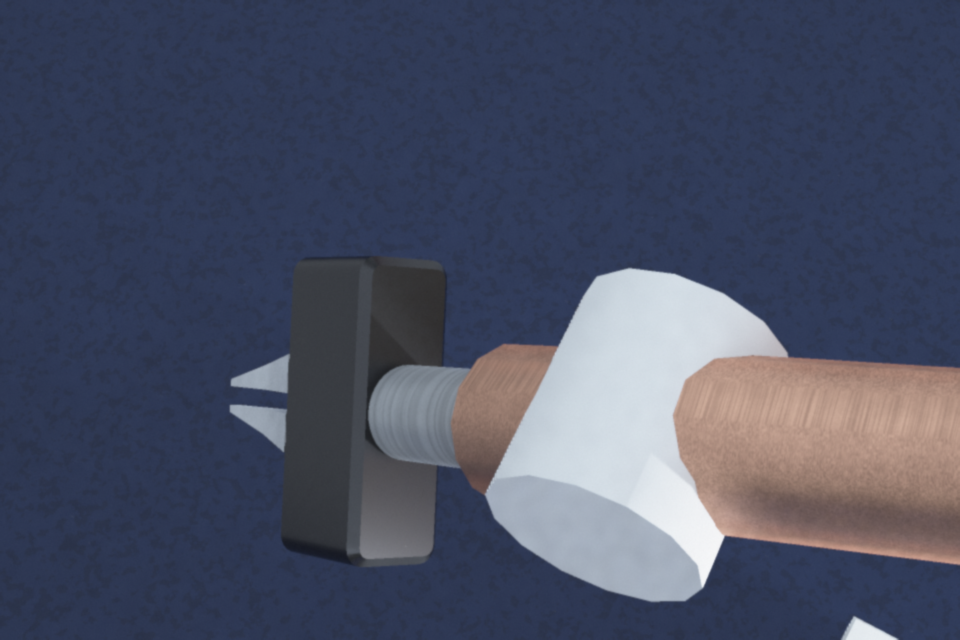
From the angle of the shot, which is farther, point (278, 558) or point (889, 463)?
point (278, 558)

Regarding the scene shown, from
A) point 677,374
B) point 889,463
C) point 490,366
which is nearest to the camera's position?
point 889,463

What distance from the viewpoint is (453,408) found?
0.666 m

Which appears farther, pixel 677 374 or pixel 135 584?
pixel 135 584

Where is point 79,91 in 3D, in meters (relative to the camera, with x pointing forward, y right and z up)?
(2.244, -0.524, 0.299)

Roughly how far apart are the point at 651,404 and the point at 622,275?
2.23 inches

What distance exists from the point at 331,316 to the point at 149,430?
1.327 m

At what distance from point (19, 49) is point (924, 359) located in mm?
1234

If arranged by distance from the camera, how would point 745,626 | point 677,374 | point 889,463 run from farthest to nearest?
point 745,626 → point 677,374 → point 889,463

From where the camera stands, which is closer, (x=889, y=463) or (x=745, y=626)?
(x=889, y=463)

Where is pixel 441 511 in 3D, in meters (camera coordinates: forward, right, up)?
(1.962, -0.044, -0.219)

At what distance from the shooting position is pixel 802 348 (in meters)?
2.067

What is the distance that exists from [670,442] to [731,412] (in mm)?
23

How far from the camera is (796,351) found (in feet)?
6.774

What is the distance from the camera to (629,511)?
22.02 inches

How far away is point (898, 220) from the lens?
2.156 metres

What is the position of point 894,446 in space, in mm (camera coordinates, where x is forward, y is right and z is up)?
(533, 129, -39)

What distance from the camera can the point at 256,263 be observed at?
2119 mm

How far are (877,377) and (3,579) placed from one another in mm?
1543

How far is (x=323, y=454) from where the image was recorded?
2.390 ft

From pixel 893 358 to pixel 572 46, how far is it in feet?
1.964

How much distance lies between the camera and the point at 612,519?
0.571 meters

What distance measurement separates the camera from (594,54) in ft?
7.475
